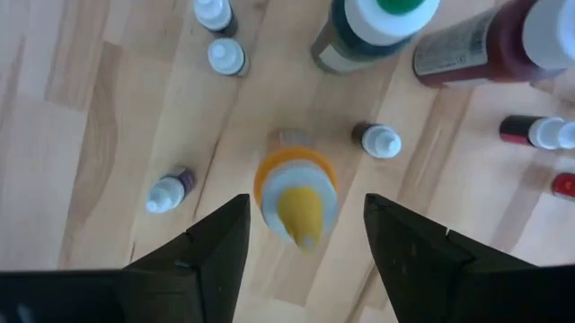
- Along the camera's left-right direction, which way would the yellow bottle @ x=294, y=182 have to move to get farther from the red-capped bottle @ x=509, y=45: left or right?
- left
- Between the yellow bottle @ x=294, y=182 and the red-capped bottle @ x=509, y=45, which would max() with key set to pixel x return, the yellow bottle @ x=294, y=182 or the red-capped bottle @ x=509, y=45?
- the red-capped bottle
